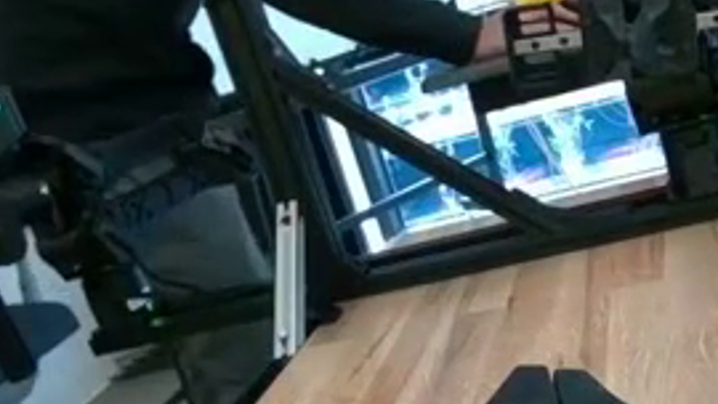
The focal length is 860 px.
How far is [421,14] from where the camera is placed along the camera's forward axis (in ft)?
3.09

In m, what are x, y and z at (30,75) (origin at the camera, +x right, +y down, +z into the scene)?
(-0.379, -0.146, 1.076)

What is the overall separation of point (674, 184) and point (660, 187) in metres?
0.03

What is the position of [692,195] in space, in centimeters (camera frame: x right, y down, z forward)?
(28.6, -0.6, 71.1)

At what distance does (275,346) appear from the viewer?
2.429 ft

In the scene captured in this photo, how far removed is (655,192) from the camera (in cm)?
75.4

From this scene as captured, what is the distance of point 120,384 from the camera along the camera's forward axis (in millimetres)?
3371

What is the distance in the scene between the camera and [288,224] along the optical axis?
31.49 inches

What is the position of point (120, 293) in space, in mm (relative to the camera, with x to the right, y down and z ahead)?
(-243, 97, 930)

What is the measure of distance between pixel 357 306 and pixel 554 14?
322mm

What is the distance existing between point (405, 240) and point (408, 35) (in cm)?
23.5

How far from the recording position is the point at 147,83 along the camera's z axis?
3.557ft

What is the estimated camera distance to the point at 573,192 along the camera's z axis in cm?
81.2

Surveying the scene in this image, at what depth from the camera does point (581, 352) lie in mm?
545

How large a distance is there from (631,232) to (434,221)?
0.22m

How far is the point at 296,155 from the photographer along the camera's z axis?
2.622 feet
